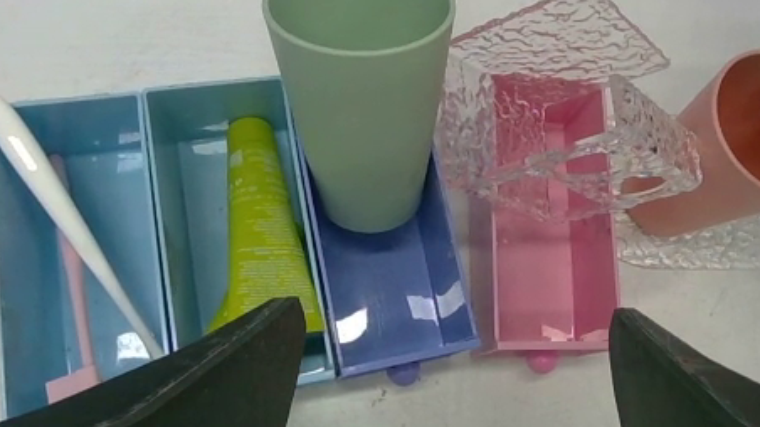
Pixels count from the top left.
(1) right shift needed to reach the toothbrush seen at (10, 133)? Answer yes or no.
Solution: no
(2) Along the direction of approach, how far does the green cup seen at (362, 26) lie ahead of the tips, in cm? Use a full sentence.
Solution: Measured along the approach axis, the fingertips are short of the green cup seen at (362, 26) by 22.3 cm.
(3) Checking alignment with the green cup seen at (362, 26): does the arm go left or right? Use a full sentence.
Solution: To reach the green cup seen at (362, 26), the hand has to go left.
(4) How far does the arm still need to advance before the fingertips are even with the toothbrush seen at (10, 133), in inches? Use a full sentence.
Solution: The approach depth from the fingertips to the toothbrush seen at (10, 133) is about 6.2 in.
